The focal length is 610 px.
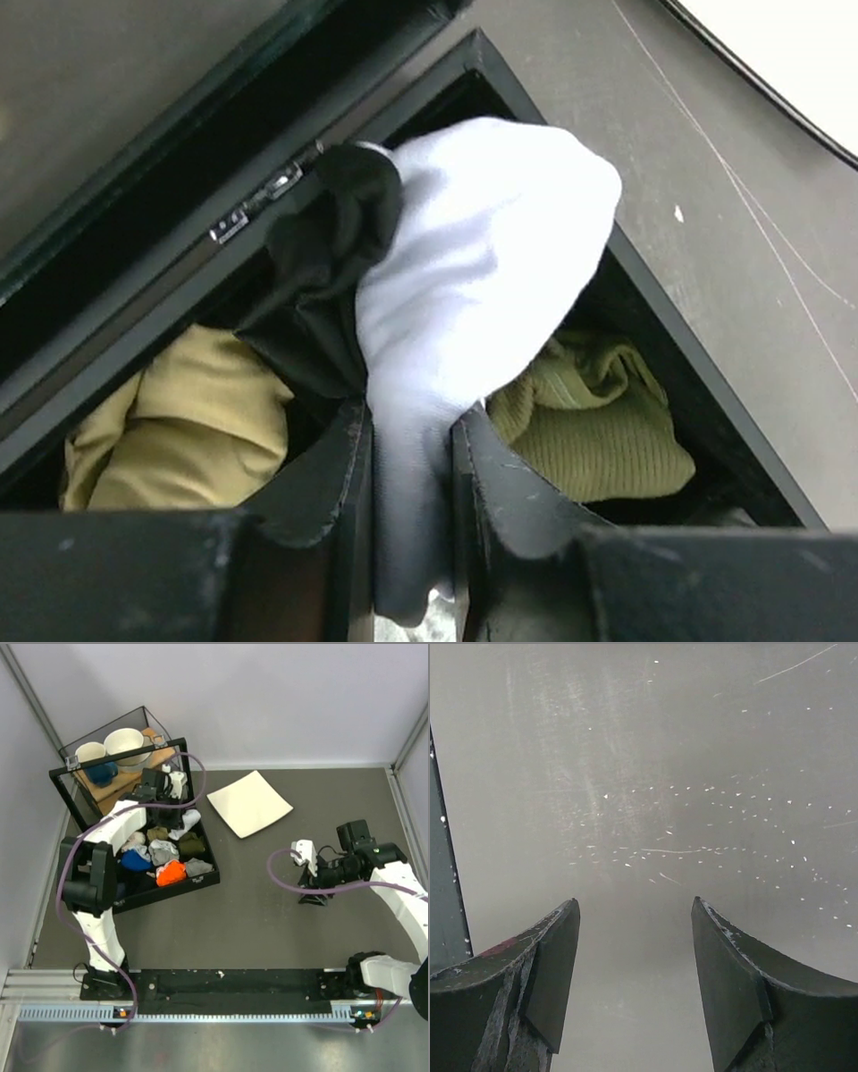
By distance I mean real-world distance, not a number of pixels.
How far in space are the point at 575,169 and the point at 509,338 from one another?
0.04 meters

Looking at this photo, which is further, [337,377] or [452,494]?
[337,377]

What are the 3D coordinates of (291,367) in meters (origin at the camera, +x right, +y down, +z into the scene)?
(-0.033, 0.011, 0.145)

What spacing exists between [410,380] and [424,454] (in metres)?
0.01

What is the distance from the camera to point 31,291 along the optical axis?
12.7 centimetres

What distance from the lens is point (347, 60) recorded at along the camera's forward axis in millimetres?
131

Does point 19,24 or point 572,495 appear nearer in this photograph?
point 572,495

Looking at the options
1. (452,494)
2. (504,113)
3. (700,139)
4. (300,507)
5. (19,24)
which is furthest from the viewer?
(700,139)

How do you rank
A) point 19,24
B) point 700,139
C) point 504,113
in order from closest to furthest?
1. point 504,113
2. point 19,24
3. point 700,139

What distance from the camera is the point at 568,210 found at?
0.416 feet

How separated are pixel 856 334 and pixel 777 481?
0.12m

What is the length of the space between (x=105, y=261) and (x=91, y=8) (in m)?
0.10

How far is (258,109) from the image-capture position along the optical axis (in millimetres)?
130

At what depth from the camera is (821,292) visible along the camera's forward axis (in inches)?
9.75

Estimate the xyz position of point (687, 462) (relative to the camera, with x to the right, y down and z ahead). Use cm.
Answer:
(7.9, 4.3, 18.5)

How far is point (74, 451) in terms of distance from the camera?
15.8 cm

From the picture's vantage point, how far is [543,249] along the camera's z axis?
0.12m

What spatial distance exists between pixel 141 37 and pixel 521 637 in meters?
0.20

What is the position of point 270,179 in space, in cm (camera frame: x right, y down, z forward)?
(-3.5, -3.1, 13.2)

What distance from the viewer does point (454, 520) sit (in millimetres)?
112

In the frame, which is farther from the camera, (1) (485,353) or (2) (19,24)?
(2) (19,24)

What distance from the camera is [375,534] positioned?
116 millimetres

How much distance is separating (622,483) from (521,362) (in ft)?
0.27
